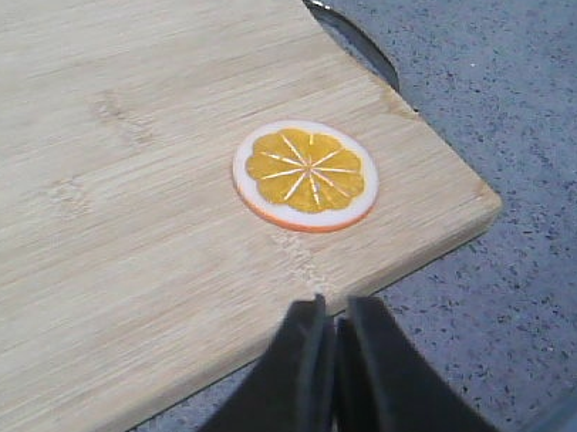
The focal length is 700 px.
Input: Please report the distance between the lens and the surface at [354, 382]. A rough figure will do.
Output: The distance from the camera to the surface at [354, 382] is 0.10 m.
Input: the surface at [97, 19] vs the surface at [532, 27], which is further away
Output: When the surface at [97, 19] and the surface at [532, 27] are compared by camera distance, the farther is the surface at [532, 27].
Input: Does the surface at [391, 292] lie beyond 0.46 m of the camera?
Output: No
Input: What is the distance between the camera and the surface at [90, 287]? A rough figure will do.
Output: From the viewpoint of this photo, the surface at [90, 287] is 0.24 m away.
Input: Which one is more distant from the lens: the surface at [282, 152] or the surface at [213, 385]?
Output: Comparing the surface at [213, 385] and the surface at [282, 152], the more distant object is the surface at [282, 152].
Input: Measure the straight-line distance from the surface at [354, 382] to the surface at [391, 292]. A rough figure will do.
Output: The 3D distance between the surface at [354, 382] and the surface at [391, 292] comes to 0.17 m.
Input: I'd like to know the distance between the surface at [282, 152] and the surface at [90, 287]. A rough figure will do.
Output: The estimated distance from the surface at [90, 287] to the surface at [282, 152] is 0.09 m.
